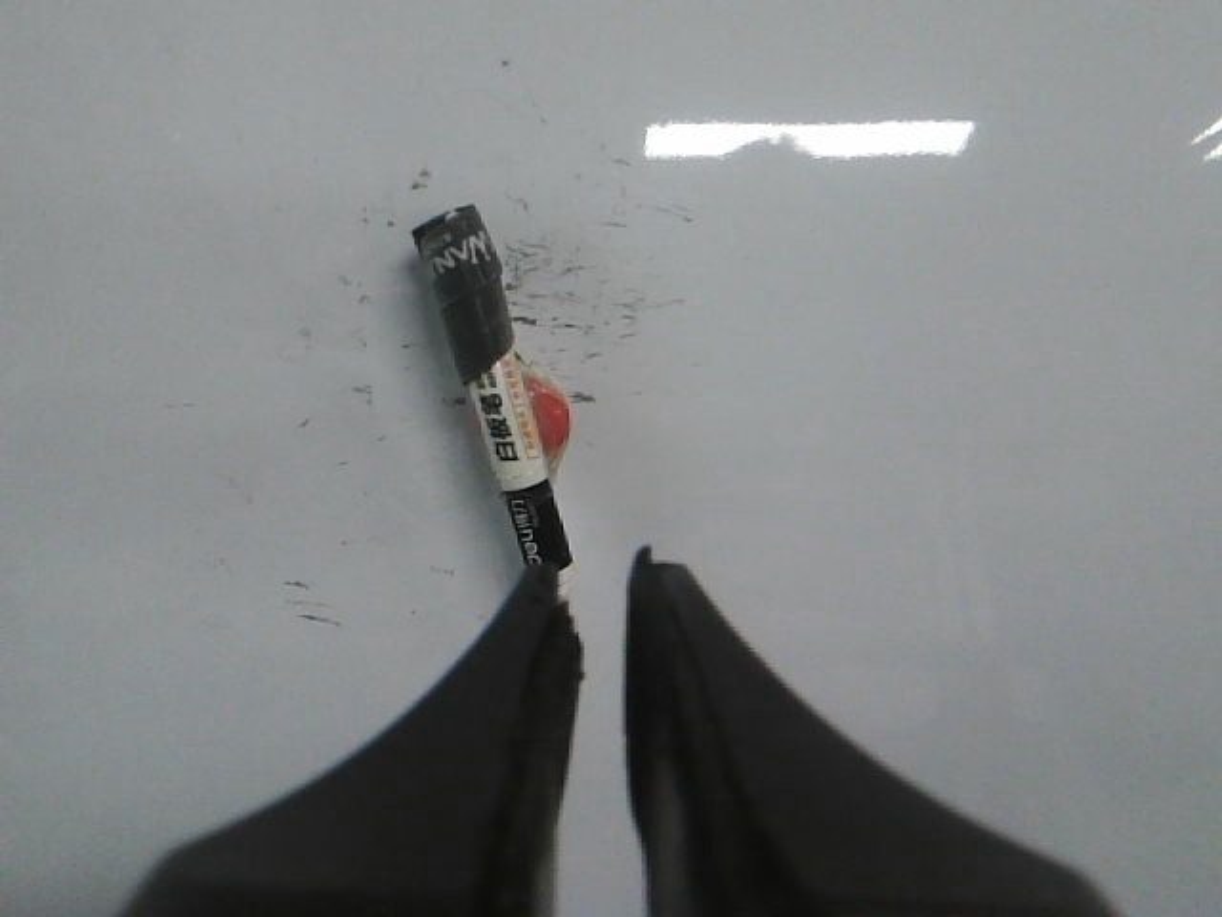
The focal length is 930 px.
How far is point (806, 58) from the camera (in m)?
0.274
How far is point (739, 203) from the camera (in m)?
0.284
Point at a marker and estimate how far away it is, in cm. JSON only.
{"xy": [455, 247], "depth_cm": 25.5}
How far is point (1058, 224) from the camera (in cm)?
29.1
